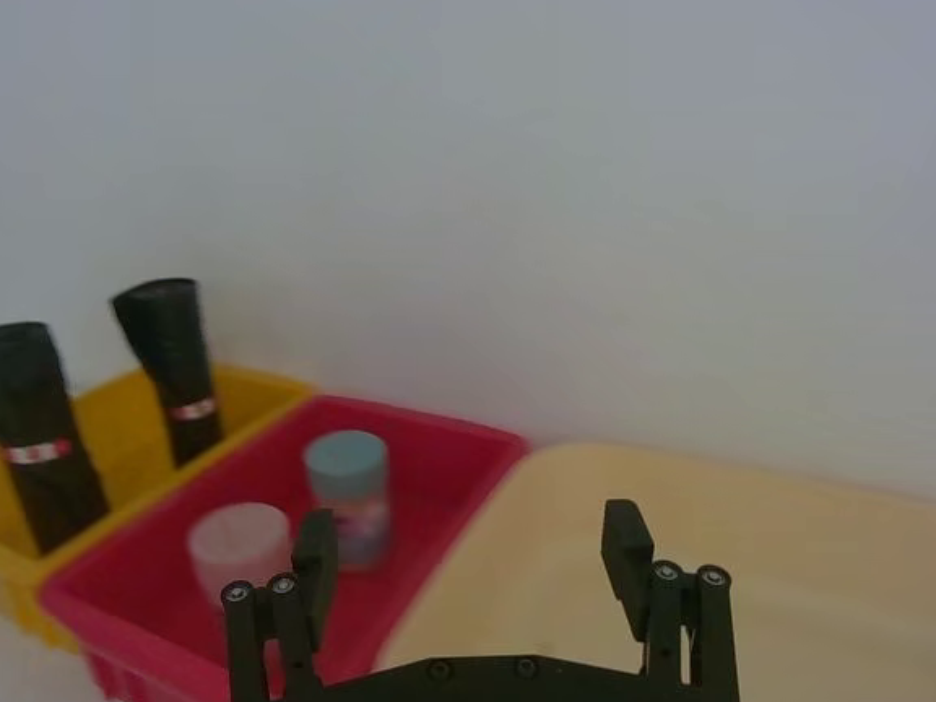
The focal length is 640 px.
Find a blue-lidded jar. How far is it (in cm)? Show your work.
Position in the image: (346, 462)
Opposite edges: (345, 431), (349, 567)
Span in the image = √((349 − 345)² + (567 − 431)²) = 136 px
True span ≈ 8.6 cm
Distance = focal length × true span / span in the image = 640 × 8.6 / 136 = 40.5 cm
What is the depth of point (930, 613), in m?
0.331
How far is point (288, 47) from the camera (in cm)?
40.7
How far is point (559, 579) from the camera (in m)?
0.399
